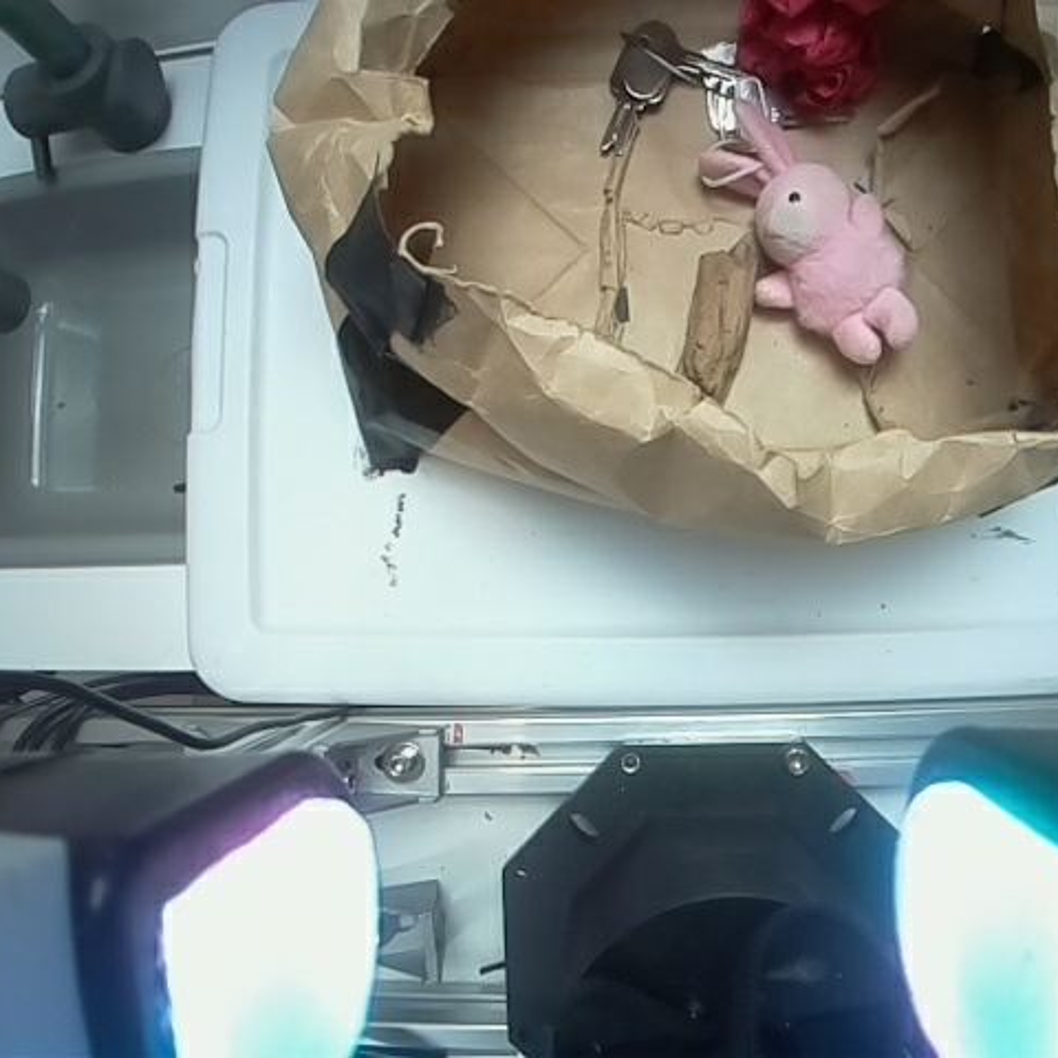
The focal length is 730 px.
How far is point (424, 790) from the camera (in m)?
0.280
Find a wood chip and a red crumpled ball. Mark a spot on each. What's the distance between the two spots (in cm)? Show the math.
Wood chip: at (715, 322), depth ~ 27.1 cm
Red crumpled ball: at (807, 49), depth ~ 24.7 cm
Gap across the image ~ 9.7 cm
Depth gap = 27.1 - 24.7 = 2.4 cm
Straight-line distance = sqrt(gap across the image**2 + depth gap**2) = sqrt(9.7**2 + 2.4**2) = 10.0 cm
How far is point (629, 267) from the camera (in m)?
0.281
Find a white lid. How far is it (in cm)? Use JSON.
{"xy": [693, 596], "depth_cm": 27.6}
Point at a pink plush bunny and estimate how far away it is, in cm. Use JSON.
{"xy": [829, 250], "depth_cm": 25.3}
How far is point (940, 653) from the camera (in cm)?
27.1
